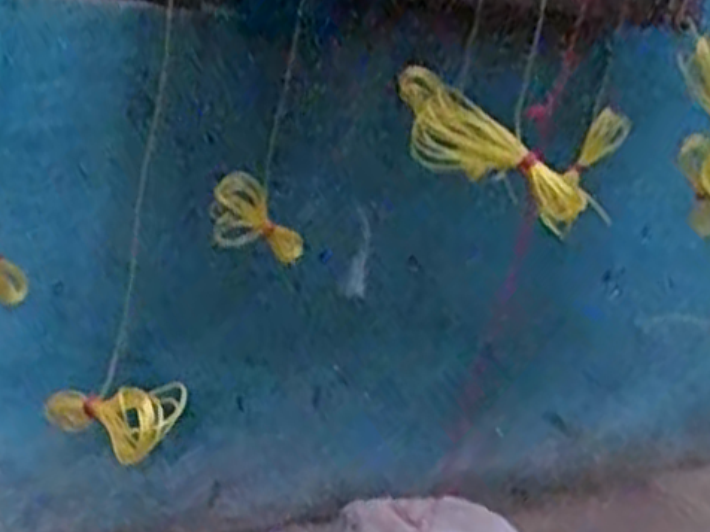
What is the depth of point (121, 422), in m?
0.47
